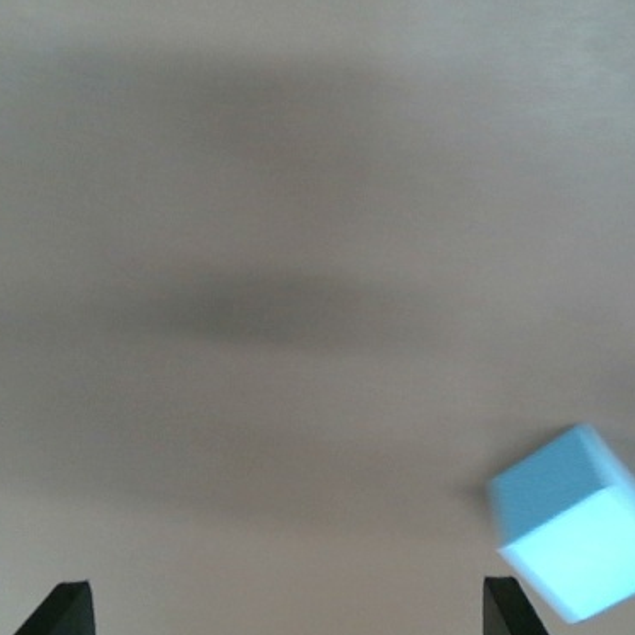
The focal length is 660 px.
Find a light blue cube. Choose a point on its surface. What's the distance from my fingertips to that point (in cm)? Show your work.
Where the fingertips would meet: pixel (289, 589), depth ≈ 16.4 cm
Light blue cube: pixel (584, 533), depth ≈ 30.3 cm
Forward = object depth − fingertip depth = 30.3 − 16.4 = 13.9 cm
Right of the fingertips ≈ 12.7 cm
Down from the fingertips ≈ 2.5 cm
Distance = √(forward² + right² + down²) = √(13.9² + 12.7² + 2.5²) = 19.0 cm
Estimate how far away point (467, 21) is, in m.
0.282
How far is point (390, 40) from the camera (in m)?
0.289
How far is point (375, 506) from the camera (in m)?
0.384
